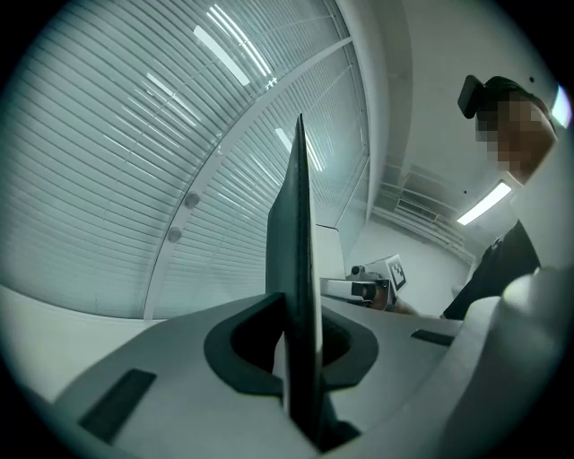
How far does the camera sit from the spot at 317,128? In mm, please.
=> About 639 mm.
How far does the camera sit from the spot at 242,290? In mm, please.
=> About 728 mm.
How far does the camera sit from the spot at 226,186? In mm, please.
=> About 425 mm.
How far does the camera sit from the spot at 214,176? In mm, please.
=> About 378 mm.
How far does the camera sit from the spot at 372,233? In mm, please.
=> About 3592 mm.
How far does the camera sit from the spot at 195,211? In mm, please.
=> About 374 mm.
